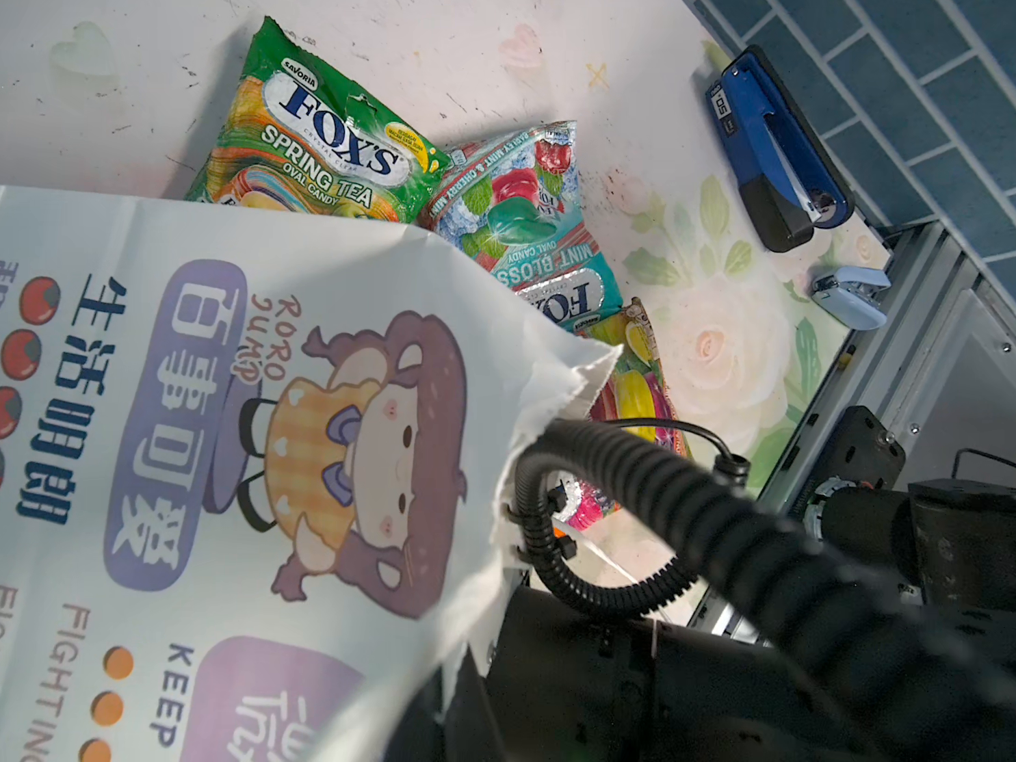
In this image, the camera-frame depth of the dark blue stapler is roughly 385 millimeters.
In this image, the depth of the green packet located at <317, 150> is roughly 274 millimeters.
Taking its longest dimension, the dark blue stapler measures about 142 millimeters.
